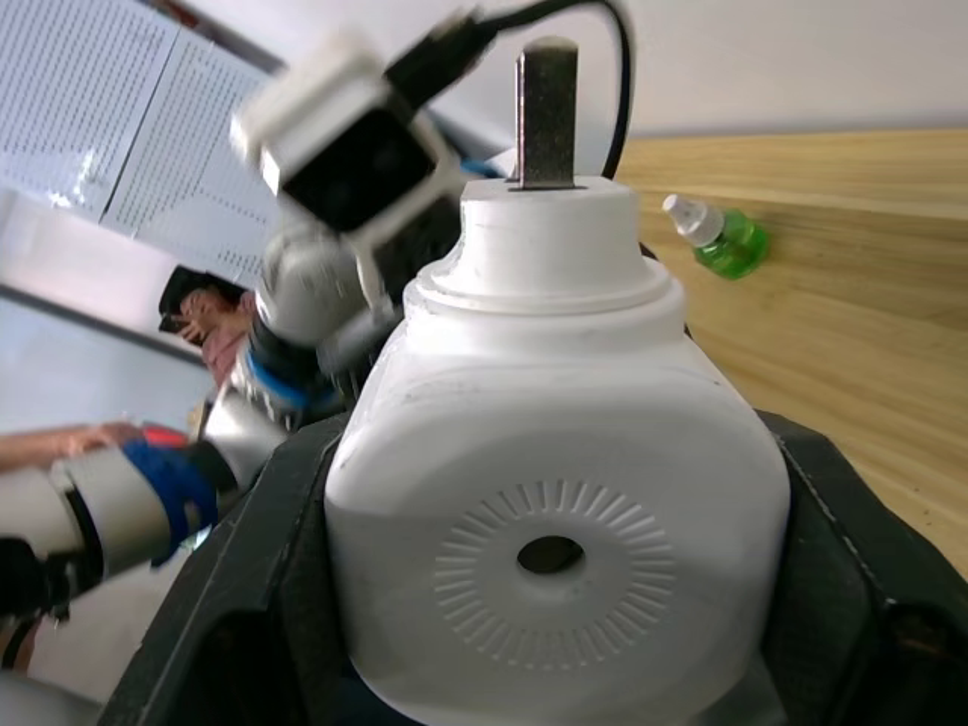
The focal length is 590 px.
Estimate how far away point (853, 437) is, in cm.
32.0
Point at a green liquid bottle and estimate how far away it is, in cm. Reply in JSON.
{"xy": [731, 245], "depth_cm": 39.5}
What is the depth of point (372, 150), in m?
0.16
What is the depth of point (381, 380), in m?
0.07
